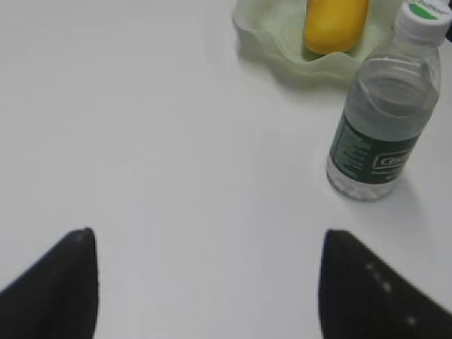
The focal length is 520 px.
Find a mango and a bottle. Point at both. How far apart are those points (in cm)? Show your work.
Mango: pixel (337, 8), depth ≈ 53.0 cm
Bottle: pixel (393, 94), depth ≈ 34.9 cm
Offset across the image ≈ 9.9 cm
Depth offset = 53.0 - 34.9 = 18.1 cm
Total distance = √(offset across the image² + depth offset²) = √(9.9² + 18.1²) = 20.6 cm
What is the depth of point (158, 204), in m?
0.42
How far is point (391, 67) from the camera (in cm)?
34.6
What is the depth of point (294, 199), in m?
0.43
